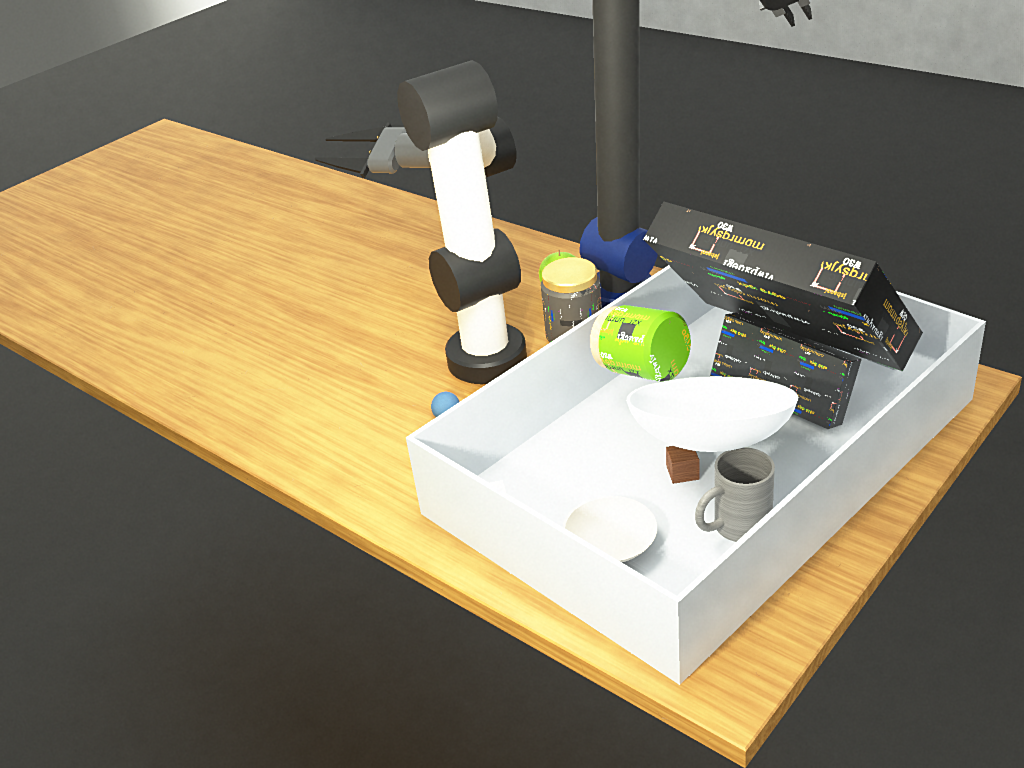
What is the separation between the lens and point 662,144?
3.92 metres

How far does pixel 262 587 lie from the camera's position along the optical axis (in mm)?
2359

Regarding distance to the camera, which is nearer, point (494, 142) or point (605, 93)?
point (605, 93)

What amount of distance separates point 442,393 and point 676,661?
0.54 meters

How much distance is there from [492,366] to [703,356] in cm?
29.7

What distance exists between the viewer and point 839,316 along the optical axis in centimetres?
127.5

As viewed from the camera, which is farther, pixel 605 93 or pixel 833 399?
pixel 605 93

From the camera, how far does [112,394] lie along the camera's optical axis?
1660 mm

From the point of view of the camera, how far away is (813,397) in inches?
55.59

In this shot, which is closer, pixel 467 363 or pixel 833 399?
pixel 833 399

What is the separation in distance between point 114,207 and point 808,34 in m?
3.14

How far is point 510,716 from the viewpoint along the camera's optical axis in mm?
2030

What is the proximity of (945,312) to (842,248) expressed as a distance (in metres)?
1.89

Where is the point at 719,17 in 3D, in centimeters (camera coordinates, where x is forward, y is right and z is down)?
(464.3, 85.6, -151.2)

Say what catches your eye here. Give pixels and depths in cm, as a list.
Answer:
- bowl (712, 406): 137.8 cm
- ball (443, 403): 149.9 cm

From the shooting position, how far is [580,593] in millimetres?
1188

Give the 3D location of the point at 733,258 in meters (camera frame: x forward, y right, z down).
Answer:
(1.314, 0.259, -0.147)

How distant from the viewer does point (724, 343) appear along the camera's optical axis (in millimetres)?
1493
